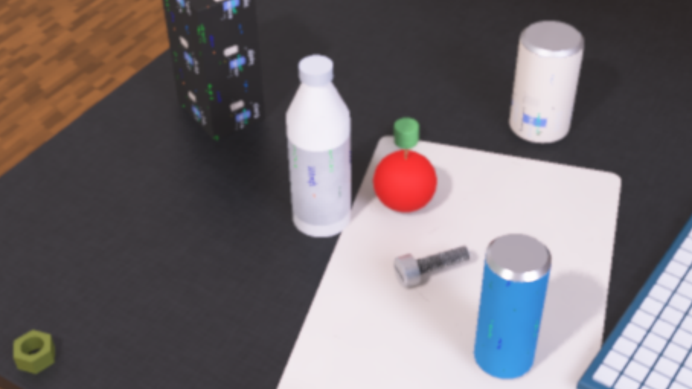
**Is it the surface at <479, 235> or the can at pixel <511, 305> that's closer to the camera?
[A] the surface at <479, 235> [B] the can at pixel <511, 305>**
B

**Tell me the distance from the camera to the surface at <685, 272>.
[A] 922mm [B] 1311mm [C] 1865mm [D] 2653mm**
A

**What distance separates the can at pixel <511, 305> from the nut at pixel <34, 359>?
[A] 226mm [B] 416mm [C] 123mm**
B

